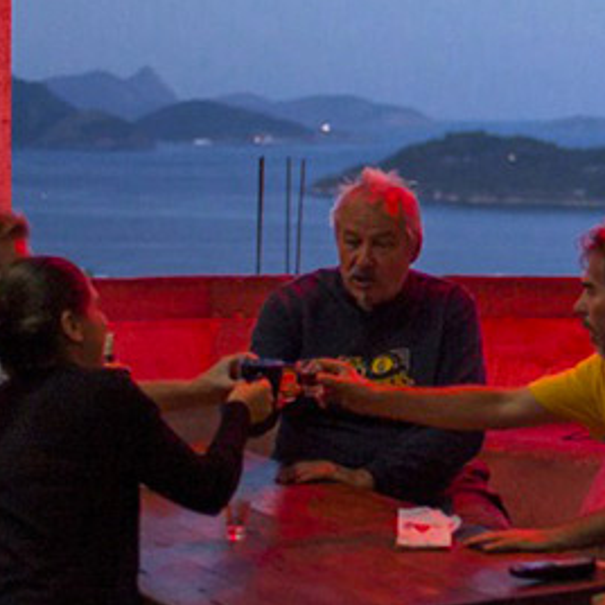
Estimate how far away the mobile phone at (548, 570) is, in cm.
382.2
